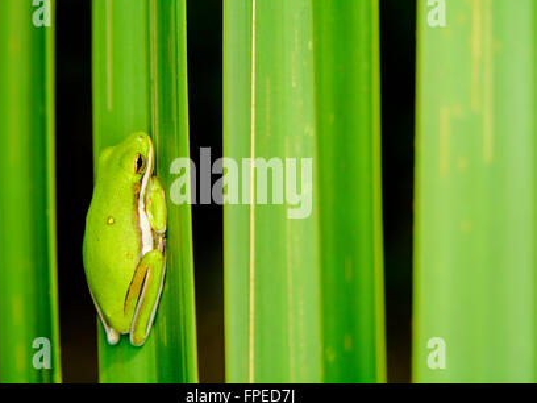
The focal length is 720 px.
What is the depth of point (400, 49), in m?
0.140
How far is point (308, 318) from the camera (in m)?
0.134
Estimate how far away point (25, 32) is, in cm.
13.5
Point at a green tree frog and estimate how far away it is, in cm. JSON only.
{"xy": [125, 240], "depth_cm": 13.2}
